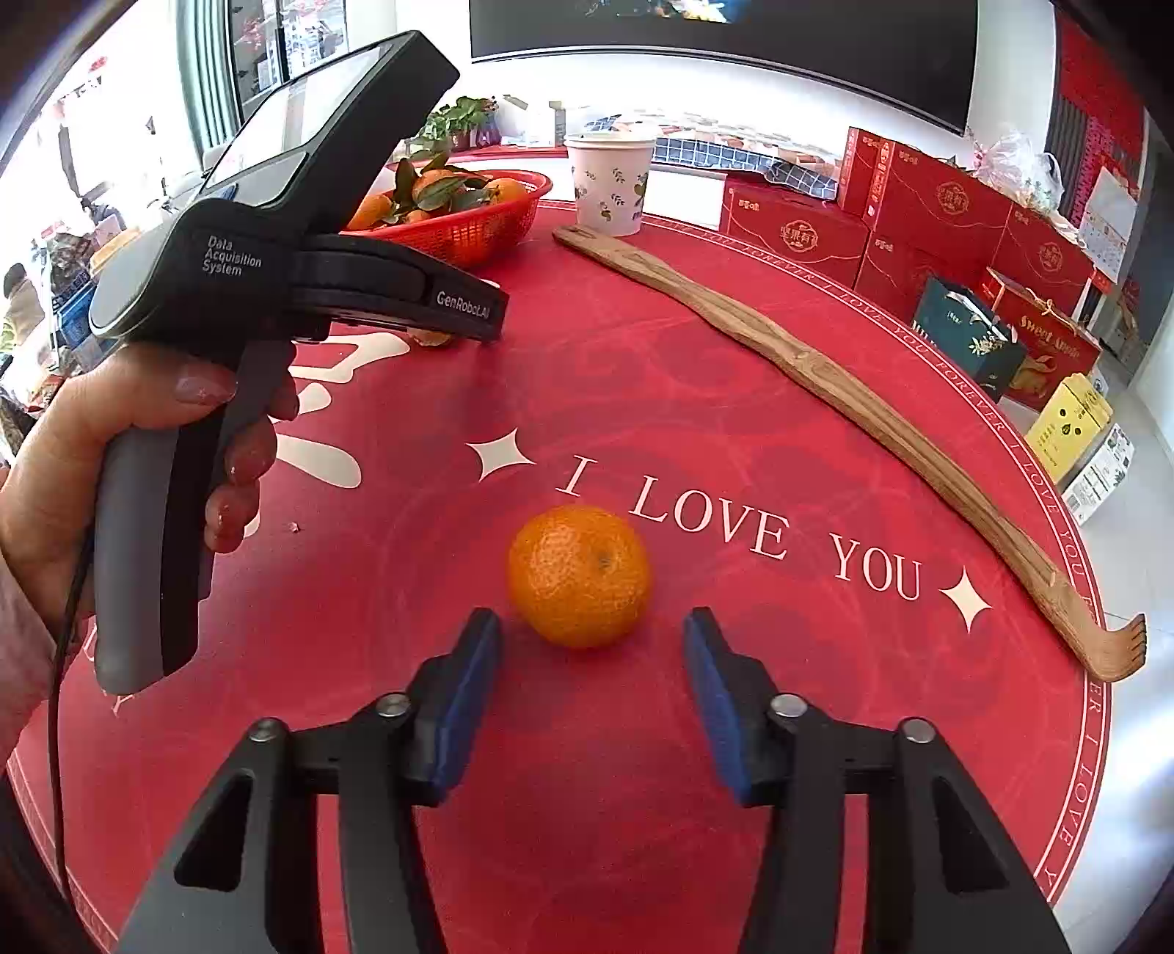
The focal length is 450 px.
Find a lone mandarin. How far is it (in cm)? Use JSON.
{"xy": [580, 577], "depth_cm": 10.4}
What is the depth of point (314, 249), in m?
0.076
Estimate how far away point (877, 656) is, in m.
0.119
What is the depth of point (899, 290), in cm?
95.6
